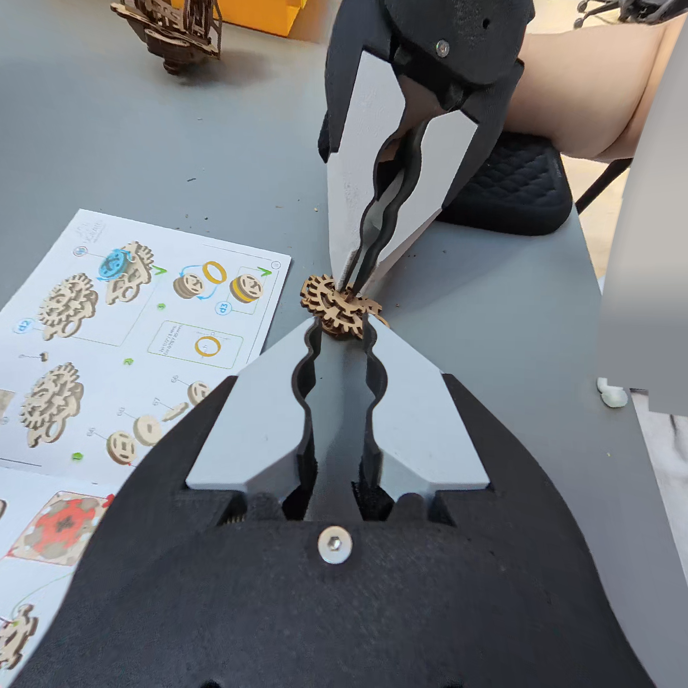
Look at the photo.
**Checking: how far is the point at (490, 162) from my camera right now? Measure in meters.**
0.243

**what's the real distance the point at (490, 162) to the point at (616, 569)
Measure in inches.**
11.3

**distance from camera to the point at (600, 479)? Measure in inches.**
6.7

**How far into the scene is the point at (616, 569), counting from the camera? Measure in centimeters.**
15.2

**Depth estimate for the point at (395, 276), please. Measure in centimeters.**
20.8

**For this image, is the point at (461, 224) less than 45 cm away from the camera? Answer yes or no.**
Yes.

